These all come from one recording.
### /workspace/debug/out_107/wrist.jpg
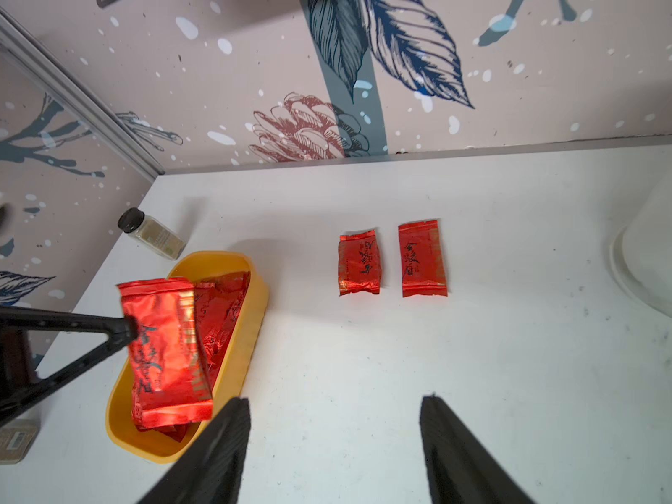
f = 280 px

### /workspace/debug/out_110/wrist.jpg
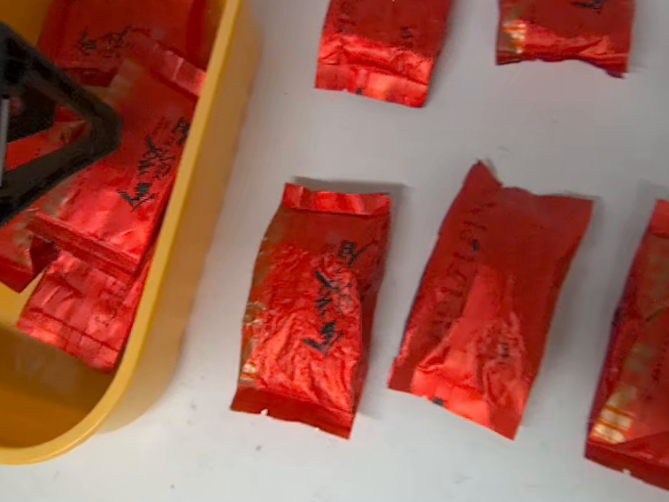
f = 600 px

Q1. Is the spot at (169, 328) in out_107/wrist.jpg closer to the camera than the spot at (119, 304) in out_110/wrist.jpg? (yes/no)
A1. Yes.

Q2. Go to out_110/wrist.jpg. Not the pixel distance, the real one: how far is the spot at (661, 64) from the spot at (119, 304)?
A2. ~26.9 cm.

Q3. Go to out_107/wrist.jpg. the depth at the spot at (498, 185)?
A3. ~40.9 cm.

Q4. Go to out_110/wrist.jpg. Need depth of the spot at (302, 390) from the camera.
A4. ~25.2 cm.

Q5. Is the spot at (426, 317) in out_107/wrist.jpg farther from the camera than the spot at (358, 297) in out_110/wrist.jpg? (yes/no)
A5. Yes.

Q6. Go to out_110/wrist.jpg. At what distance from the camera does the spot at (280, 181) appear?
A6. ~29.5 cm.

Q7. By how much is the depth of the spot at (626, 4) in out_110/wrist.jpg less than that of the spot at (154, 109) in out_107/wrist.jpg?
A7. 32.5 cm.

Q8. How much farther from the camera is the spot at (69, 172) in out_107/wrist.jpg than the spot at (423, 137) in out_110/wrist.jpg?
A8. 30.6 cm.

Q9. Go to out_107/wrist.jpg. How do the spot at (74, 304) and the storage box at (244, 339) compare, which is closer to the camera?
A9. The storage box at (244, 339).

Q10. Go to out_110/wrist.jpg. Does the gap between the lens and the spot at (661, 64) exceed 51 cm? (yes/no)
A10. No.

